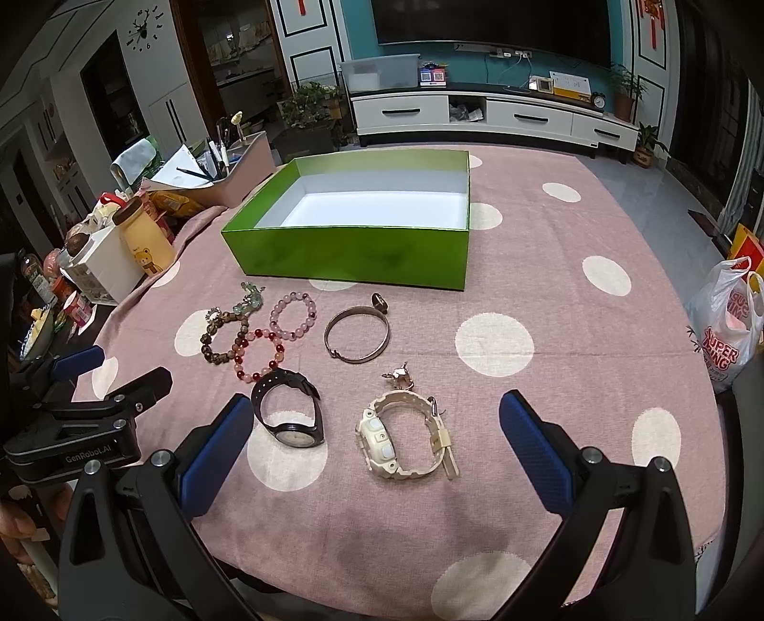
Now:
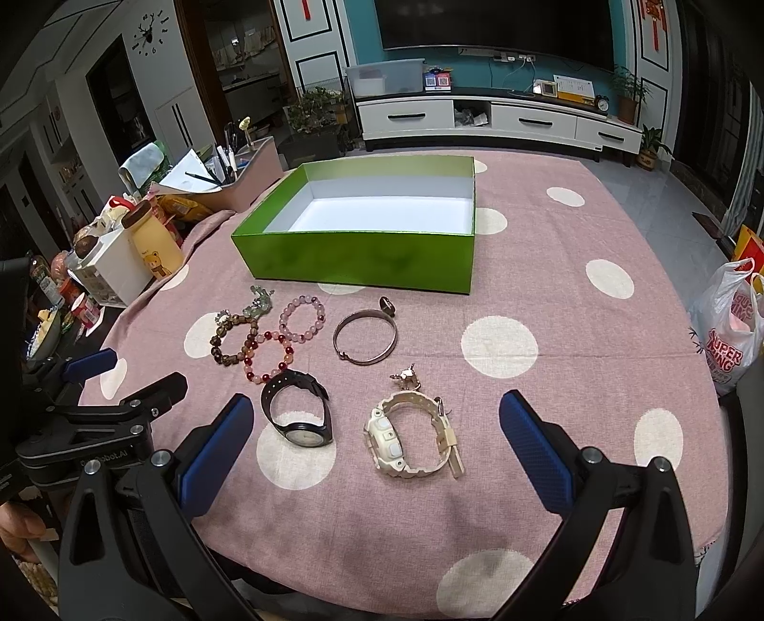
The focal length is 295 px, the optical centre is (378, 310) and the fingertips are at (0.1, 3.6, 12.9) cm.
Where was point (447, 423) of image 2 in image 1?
[440, 424]
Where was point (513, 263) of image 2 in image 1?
[508, 259]
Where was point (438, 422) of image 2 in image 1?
[432, 422]
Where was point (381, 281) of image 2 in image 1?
[374, 277]
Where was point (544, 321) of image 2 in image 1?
[540, 318]
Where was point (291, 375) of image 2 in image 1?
[281, 374]
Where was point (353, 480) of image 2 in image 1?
[345, 482]
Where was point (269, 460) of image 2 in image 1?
[260, 461]
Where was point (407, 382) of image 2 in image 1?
[400, 381]
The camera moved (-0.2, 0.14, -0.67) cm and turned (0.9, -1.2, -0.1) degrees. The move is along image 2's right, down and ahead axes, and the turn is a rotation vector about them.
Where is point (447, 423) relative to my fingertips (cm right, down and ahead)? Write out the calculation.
In image 1: (440, 424)
Lens distortion: small
Without the rotation = (440, 424) rotated by (-0.9, 1.2, 0.1) degrees = (447, 430)
Disparity in y = 430 − 423 = 7 px, too small to triangulate
Depth ≈ 19.5 cm
Right of the camera ≈ 4.9 cm
Down from the camera ≈ 8.1 cm
From the fingertips = (right, down, depth) − fingertips = (4.9, 8.1, 19.5) − (0.1, 3.6, 12.9) = (4.8, 4.5, 6.6) cm
Between the fingers? no
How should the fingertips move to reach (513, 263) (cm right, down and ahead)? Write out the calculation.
In image 1: (508, 259)
Lens distortion: small
Without the rotation = (508, 259) rotated by (-0.9, 1.2, 0.1) degrees = (515, 264)
Disparity in x = 515 − 513 = 2 px, too small to triangulate
Depth ≈ 31.3 cm
Right of the camera ≈ 15.6 cm
Down from the camera ≈ -5.4 cm
From the fingertips = (right, down, depth) − fingertips = (15.6, -5.4, 31.3) − (0.1, 3.6, 12.9) = (15.5, -9.0, 18.4) cm
Between the fingers? no
